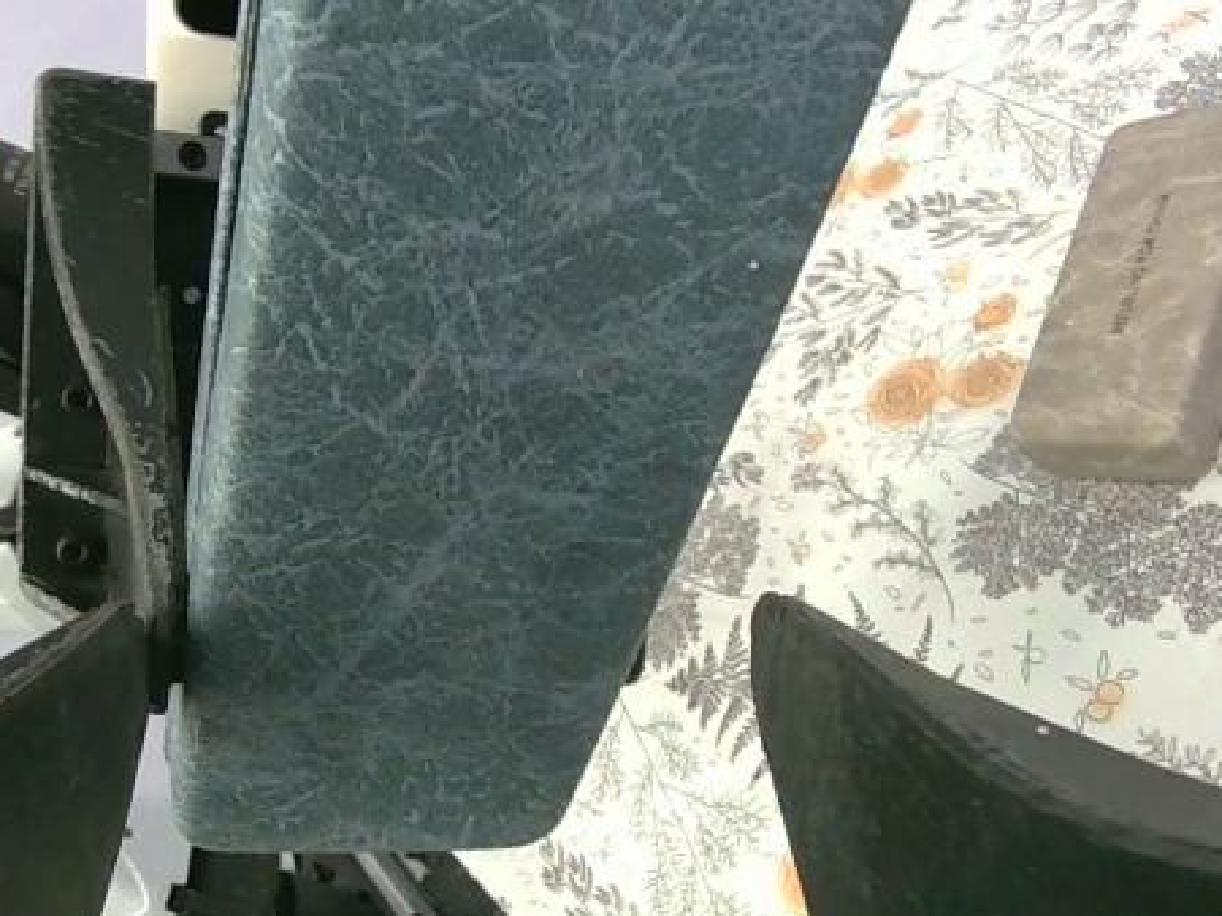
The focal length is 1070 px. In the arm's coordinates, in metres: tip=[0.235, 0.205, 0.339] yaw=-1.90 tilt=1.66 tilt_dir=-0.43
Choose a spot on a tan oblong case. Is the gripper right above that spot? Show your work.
Tan oblong case: at (1166, 288)
Going straight down, the gripper lands at: (445, 626)
Error right in the image ≈ 0.112 m
Error up in the image ≈ 0.257 m
Image right, in the arm's axes = (cos(yaw), sin(yaw)) = (cos(-1.90), sin(-1.90)) = (-0.323, -0.946)
Image up, in the arm's axes = (-sin(yaw), cos(yaw)) = (0.946, -0.323)
Move = error right × image right + error up × image up = 0.112 × (-0.323, -0.946) + 0.257 × (0.946, -0.323) = (0.207, -0.189) m
Target = tip + move = (0.235, 0.205) + (0.207, -0.189) = (0.442, 0.016) m
Length of the move = √(0.207² + (-0.189)²) = 0.280 m
Lined up (within 0.02 m)? 0.280 ≥ 0.02, so no
